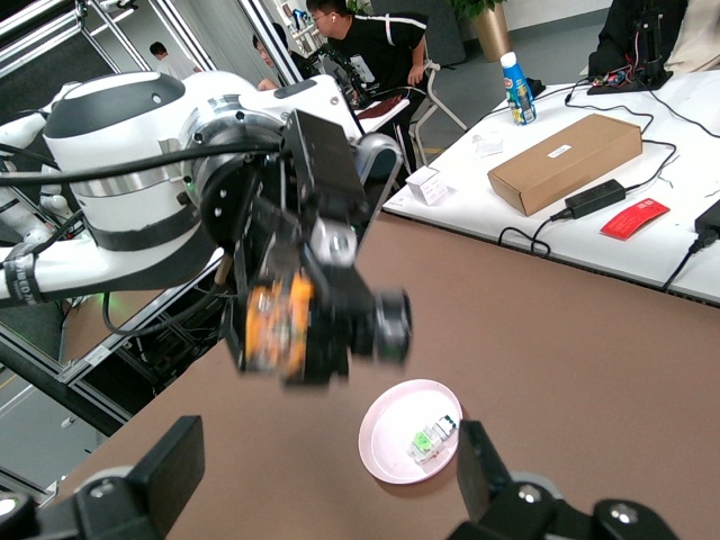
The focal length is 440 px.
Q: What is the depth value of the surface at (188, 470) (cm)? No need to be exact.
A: 14 centimetres
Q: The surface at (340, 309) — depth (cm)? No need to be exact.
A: 19 centimetres
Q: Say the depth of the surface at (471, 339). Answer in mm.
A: 808 millimetres
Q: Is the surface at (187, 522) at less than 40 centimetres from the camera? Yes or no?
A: no
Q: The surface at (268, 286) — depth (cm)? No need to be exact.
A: 22 centimetres
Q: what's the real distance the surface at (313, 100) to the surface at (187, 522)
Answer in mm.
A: 818 millimetres
